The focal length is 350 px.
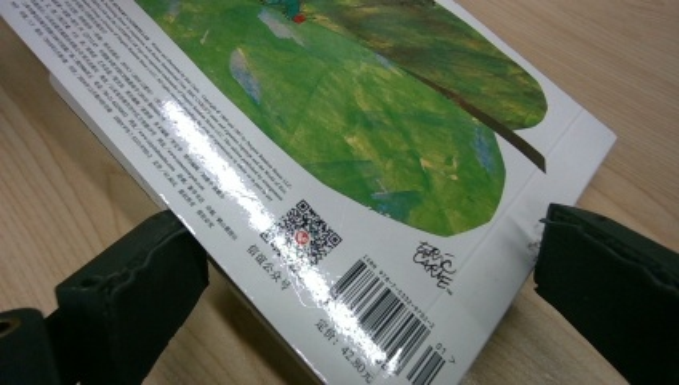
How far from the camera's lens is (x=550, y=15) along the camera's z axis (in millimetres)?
190

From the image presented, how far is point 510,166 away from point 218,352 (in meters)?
0.099

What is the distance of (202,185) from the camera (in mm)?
86

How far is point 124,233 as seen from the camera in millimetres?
110

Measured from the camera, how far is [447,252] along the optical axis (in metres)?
0.090

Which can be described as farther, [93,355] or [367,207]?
[367,207]

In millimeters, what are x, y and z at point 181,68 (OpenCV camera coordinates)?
(-44, -35, 98)

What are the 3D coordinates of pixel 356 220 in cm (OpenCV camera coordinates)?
(0.5, 0.7, 8.9)

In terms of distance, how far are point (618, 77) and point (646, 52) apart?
31 millimetres

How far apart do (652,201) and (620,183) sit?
0.038 feet

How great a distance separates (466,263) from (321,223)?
3.9 cm

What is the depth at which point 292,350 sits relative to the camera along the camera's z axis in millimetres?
77

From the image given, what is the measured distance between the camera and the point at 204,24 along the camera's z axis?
105mm

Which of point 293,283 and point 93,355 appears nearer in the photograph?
point 93,355

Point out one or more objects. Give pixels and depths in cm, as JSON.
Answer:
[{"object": "book", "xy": [361, 121], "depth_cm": 10.2}]

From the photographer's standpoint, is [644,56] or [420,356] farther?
[644,56]

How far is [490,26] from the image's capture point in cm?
18.2

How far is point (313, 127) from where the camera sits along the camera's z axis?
0.098 m
